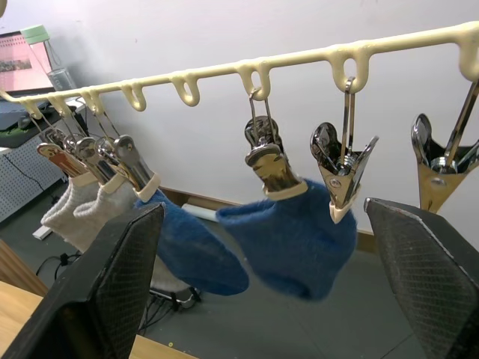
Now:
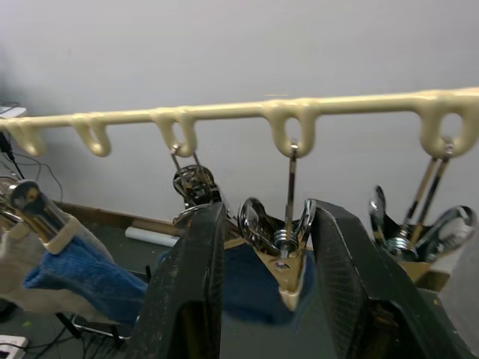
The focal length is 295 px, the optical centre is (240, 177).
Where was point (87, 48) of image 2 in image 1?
[151, 34]
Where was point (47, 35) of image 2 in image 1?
[117, 25]
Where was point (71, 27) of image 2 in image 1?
[137, 15]
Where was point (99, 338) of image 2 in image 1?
[160, 299]
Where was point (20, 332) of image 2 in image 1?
hidden
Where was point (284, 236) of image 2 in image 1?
moved
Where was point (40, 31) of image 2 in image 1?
[111, 21]
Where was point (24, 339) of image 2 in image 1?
hidden
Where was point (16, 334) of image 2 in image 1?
hidden
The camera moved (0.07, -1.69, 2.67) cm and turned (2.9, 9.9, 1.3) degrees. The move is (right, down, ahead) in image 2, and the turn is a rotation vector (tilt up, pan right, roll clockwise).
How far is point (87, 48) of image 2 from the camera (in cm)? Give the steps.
Same point in image 1: (151, 34)
Lens distortion: small
Corrected for the turn = (151, 34) rotated by (-2.9, -9.9, -1.3) degrees = (91, 45)
Disparity in x = 91 - 87 = 4 px, too small to triangulate
Estimated depth ~ 80.7 cm
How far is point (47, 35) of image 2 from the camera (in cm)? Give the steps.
Same point in image 1: (117, 25)
Lens distortion: small
Corrected for the turn = (117, 25) rotated by (-2.9, -9.9, -1.3) degrees = (52, 34)
Disparity in x = 52 - 47 = 5 px, too small to triangulate
Estimated depth ~ 81.6 cm
